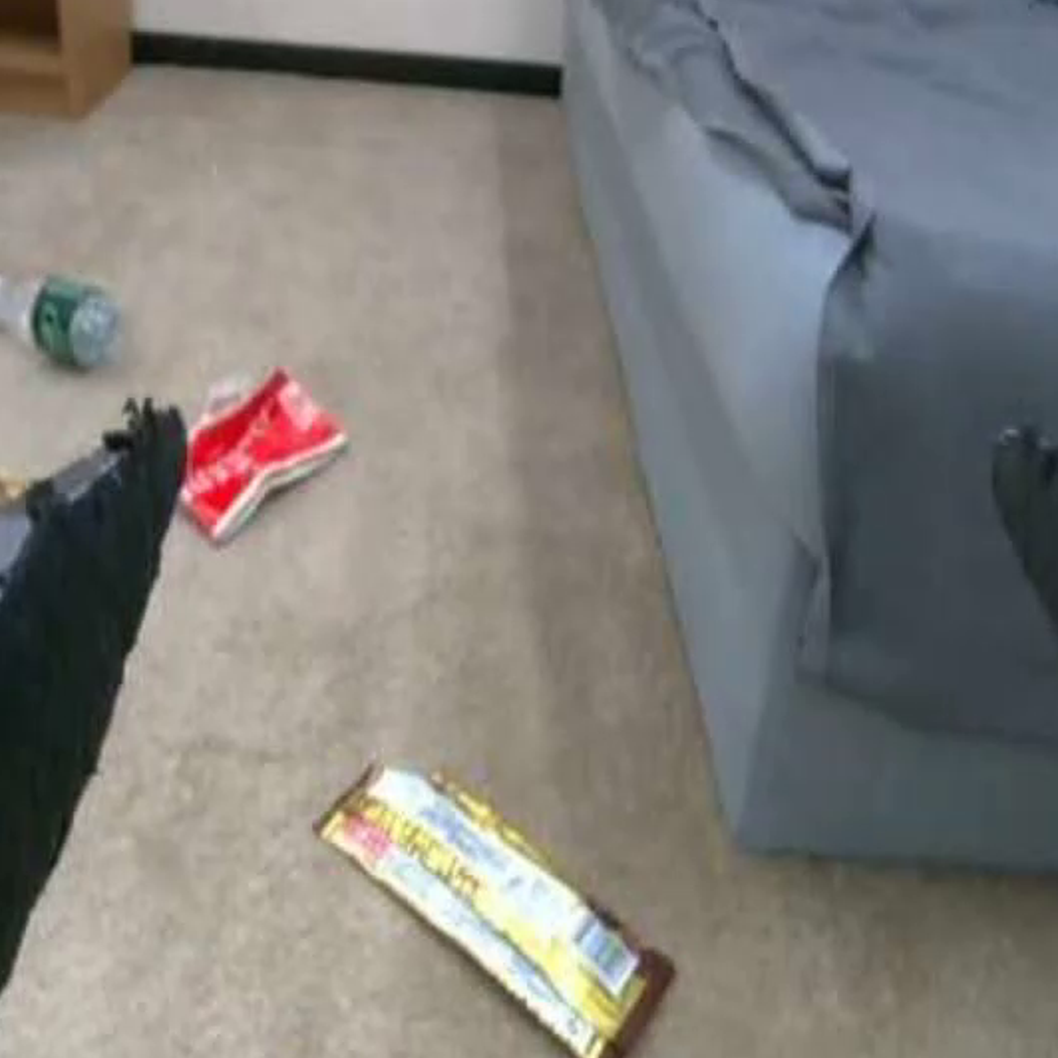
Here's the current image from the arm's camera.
For my lab report, what is the width of the wrapper? Roughly is fine. Tell me briefly.
Somewhere near 7 centimeters.

How long would the wrapper be if I held it up to a ruler? Roughly is fine. Tell me briefly.
Approximately 20 centimeters.

